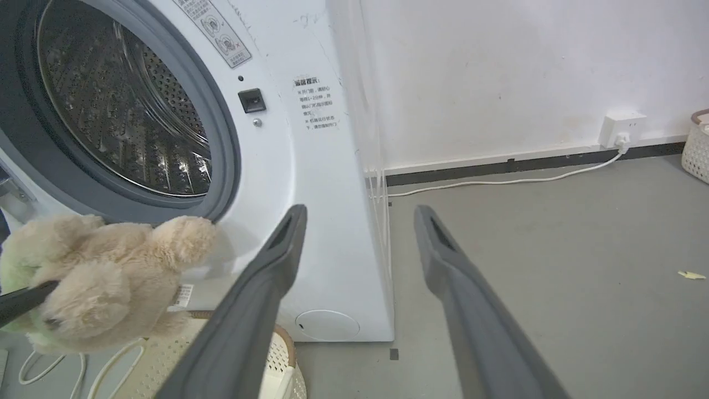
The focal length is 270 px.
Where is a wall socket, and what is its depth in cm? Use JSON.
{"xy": [622, 125], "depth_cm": 71.8}
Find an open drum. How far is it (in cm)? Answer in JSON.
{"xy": [122, 105], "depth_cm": 47.2}
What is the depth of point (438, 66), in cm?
70.3
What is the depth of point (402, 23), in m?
0.654
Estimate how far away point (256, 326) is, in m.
0.065
